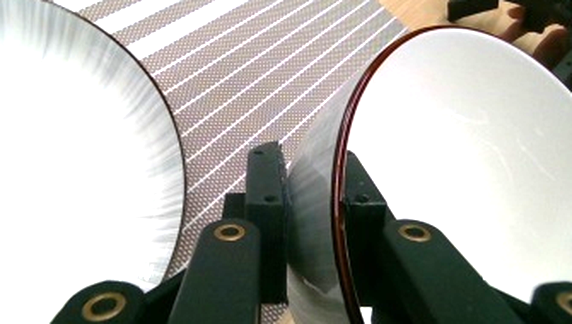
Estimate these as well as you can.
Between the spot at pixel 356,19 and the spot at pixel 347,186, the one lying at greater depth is the spot at pixel 356,19.
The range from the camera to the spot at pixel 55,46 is 17 cm.
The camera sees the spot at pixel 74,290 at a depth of 15 cm.
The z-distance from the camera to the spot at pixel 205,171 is 19 cm.
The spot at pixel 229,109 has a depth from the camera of 21 cm.
